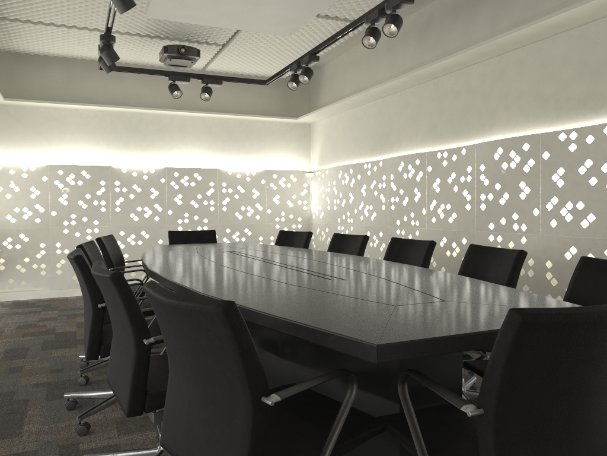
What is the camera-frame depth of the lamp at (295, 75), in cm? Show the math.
Edges: (297, 60), (293, 90)
Physical span parallel to the image plane ~ 23.9 cm
Span in pixels = sqrt((297 - 293)**2 + (90 - 60)**2) = 30 px
Focal length ~ 530 px
Depth = focal length * physical span / span in pixels = 530 * 23.9 / 30 = 422.2 cm
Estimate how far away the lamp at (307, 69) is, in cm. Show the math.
Edges: (313, 54), (301, 82)
Physical span parallel to the image plane ~ 23.2 cm
Span in pixels = sqrt((313 - 301)**2 + (82 - 54)**2) = 30 px
Depth = focal length * physical span / span in pixels = 530 * 23.2 / 30 = 409.9 cm
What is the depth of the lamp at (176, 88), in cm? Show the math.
Edges: (177, 75), (177, 98)
Physical span parallel to the image plane ~ 19.8 cm
Span in pixels = 98 - 75 = 23 px
Depth = focal length * physical span / span in pixels = 530 * 19.8 / 23 = 456.3 cm
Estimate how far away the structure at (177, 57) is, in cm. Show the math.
Edges: (159, 53), (200, 57)
Physical span parallel to the image plane ~ 37.6 cm
Span in pixels = sqrt((200 - 159)**2 + (57 - 53)**2) = 41 px
Depth = focal length * physical span / span in pixels = 530 * 37.6 / 41 = 486.0 cm
